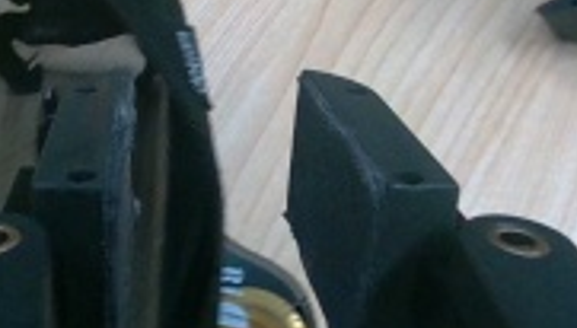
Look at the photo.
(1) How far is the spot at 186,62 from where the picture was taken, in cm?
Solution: 16.1 centimeters.
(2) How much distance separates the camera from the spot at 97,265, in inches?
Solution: 3.0 inches.
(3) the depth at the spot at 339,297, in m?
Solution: 0.089 meters.
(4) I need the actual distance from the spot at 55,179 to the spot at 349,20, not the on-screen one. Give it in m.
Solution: 0.200 meters.
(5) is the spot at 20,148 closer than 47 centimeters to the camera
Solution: Yes.
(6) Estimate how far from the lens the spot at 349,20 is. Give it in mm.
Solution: 261 millimeters.
